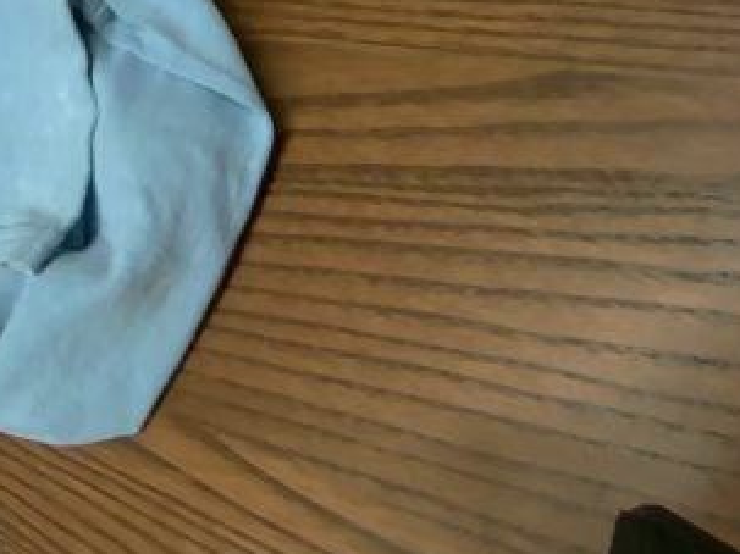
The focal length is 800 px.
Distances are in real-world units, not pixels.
Q1. Report the point-to-point distance between point x=582, y=272 and point x=101, y=550.
A1. About 16.8 cm

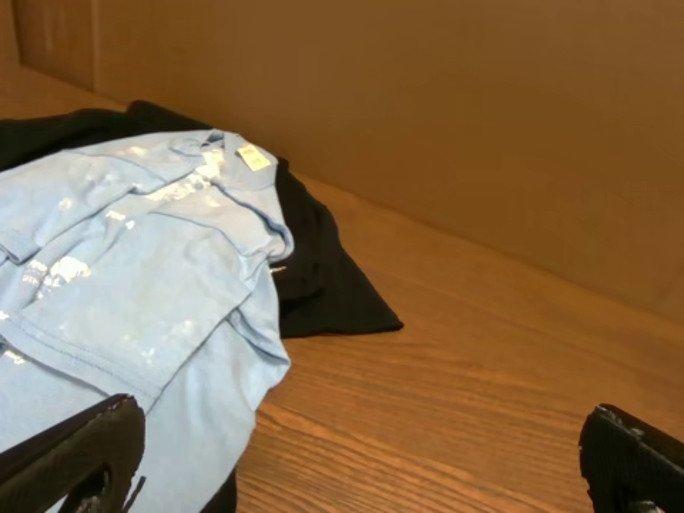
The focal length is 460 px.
Q2. Report the point-to-point distance between point x=654, y=197 and point x=453, y=43.
A2. About 30.4 cm

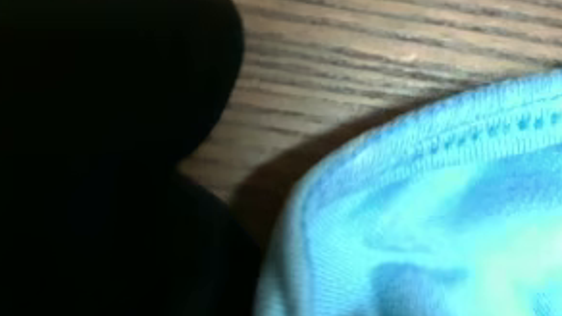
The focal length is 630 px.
Q3. Report the point-to-point distance between point x=360, y=64 and point x=204, y=27.
A3. About 2.9 cm

